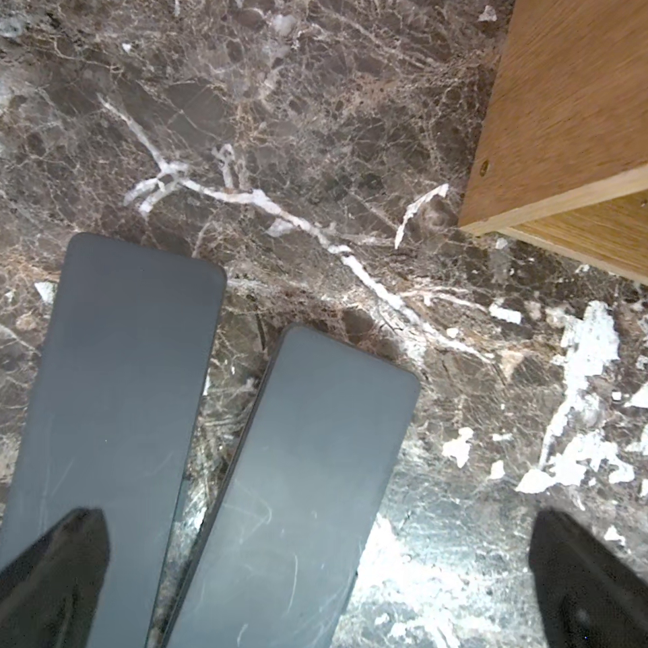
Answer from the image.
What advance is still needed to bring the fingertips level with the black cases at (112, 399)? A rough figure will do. Around 3 in.
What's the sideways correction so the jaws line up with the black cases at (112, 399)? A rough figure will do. 3 in to the left.
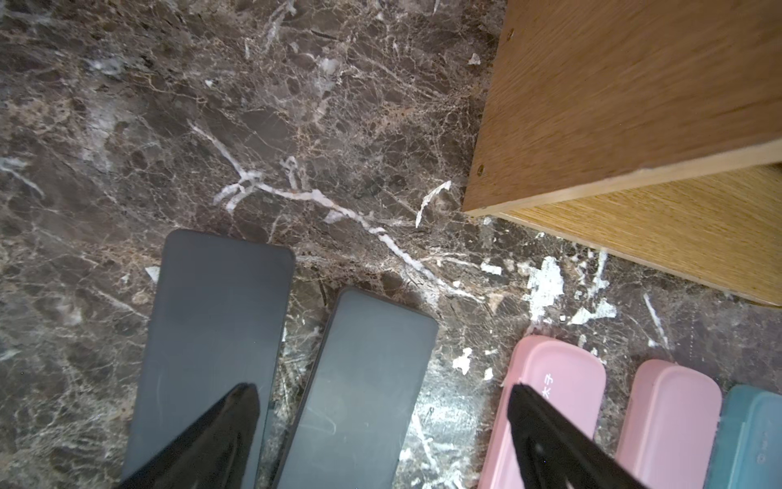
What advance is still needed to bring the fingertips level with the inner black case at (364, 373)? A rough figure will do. Around 2 in.
